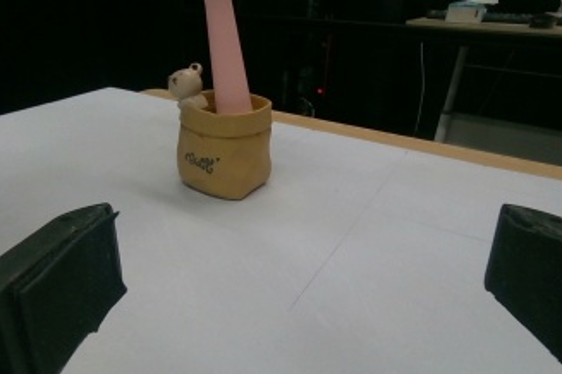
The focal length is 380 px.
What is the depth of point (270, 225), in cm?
29.1
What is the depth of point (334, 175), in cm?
36.7
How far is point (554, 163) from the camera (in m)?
1.455
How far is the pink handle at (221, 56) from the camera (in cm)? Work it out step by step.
Actual size ≈ 2.4 cm
Edge pixels: (210, 58), (241, 55)
Size in the image = √((241 − 210)² + (58 − 55)²) = 31 px
Distance = focal length × actual size / size in the image = 380 × 2.4 / 31 = 29.4 cm
